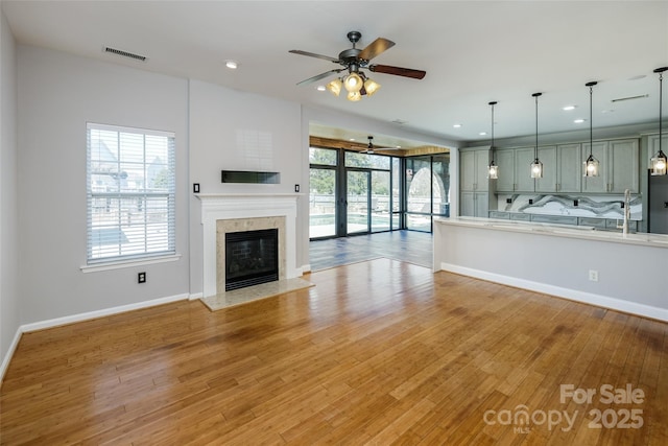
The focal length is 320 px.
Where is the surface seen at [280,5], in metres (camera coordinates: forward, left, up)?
(2.40, 0.40, 1.63)

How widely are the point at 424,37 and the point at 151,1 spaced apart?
7.24 ft

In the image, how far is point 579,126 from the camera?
6668 mm

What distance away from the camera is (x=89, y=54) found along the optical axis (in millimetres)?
3273

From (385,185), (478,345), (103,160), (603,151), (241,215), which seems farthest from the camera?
(385,185)

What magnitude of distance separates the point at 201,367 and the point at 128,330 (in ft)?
3.97

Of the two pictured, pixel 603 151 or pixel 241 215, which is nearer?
pixel 241 215

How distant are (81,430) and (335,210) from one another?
7.64m

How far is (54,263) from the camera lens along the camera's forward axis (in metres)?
3.26

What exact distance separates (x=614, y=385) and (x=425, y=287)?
2418 mm

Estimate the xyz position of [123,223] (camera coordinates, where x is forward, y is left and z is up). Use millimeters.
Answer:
(3674, 2413, 0)

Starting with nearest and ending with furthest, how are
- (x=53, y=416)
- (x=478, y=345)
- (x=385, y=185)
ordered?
(x=53, y=416) < (x=478, y=345) < (x=385, y=185)

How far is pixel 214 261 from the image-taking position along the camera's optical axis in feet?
14.0

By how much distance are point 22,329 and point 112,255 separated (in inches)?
38.9

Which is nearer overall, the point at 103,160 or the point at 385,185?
the point at 103,160

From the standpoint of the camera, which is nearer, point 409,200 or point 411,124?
point 411,124

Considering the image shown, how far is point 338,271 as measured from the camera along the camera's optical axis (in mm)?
5574

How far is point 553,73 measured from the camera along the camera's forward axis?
375cm

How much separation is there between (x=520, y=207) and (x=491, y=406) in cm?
731

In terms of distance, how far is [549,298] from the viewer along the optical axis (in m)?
4.14

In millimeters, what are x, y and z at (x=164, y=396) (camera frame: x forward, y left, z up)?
(2193, 1162, -1187)

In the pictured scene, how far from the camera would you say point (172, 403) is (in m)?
2.12

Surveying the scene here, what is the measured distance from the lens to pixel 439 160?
9914mm
